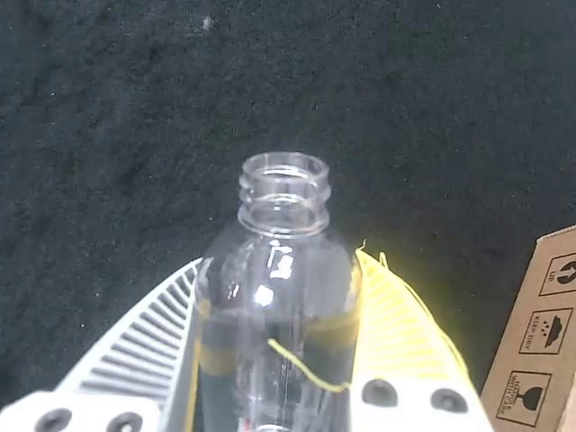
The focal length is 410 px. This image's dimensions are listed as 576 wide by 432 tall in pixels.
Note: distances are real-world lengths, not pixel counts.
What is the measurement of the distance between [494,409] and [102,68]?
240mm

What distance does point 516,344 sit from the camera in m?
0.191

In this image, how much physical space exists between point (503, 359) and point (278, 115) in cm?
16.1

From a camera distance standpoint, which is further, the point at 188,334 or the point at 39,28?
the point at 39,28

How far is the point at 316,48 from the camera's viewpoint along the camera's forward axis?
0.232 metres

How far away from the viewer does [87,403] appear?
0.238ft

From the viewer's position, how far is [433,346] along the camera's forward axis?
9.1 centimetres

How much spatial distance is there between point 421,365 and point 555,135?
0.226 metres

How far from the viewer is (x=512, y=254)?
218 millimetres

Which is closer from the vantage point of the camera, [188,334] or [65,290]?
[188,334]

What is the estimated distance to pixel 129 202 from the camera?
0.186m

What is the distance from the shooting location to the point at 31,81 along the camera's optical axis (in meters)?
0.194

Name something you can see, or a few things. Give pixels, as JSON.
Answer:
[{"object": "uncapped bottle", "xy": [283, 193]}]

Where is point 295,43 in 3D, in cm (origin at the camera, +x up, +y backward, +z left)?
(9.4, -23.0, -1.0)

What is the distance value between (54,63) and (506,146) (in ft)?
0.808

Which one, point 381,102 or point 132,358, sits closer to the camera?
point 132,358

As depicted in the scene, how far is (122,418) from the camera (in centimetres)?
7.1

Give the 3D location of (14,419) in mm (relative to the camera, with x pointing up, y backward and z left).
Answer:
(-36, -69, 45)
